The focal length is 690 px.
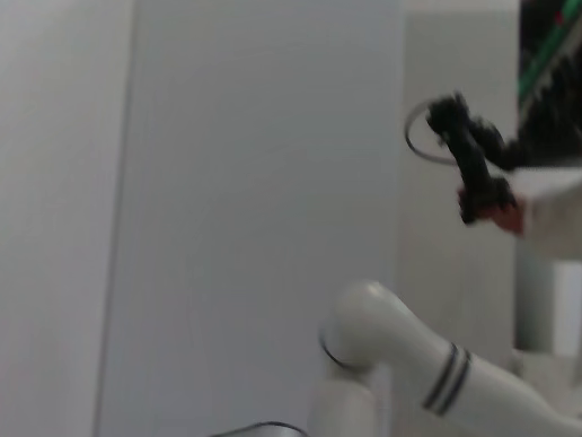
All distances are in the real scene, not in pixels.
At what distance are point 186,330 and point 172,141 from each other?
261 mm

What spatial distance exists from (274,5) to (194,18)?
11.6cm

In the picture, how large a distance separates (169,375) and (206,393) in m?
0.05

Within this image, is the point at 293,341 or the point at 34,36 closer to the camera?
the point at 34,36

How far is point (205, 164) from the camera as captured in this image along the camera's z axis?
952 millimetres

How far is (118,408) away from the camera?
2.940 ft

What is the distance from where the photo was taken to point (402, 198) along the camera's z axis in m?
1.84

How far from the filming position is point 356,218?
934 millimetres

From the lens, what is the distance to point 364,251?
3.037 feet

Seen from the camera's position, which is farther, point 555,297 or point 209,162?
point 555,297

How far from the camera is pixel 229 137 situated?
37.74 inches

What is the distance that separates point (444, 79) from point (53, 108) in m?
1.32

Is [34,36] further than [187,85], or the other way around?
[187,85]

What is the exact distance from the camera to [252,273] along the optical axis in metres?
0.92

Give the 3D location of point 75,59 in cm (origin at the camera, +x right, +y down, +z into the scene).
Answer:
(-25.4, -18.8, 82.3)

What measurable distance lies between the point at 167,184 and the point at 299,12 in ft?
1.01

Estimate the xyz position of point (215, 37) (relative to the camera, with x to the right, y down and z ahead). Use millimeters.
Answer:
(-106, -256, 985)

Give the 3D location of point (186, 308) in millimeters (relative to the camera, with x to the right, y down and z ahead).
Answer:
(-139, 121, 917)

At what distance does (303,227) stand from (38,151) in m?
0.35

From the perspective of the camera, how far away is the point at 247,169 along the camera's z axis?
94.9 cm

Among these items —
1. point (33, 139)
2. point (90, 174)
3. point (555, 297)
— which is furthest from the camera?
point (555, 297)

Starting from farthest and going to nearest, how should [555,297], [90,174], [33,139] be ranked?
1. [555,297]
2. [90,174]
3. [33,139]

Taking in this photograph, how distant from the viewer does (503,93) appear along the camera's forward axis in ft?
6.11
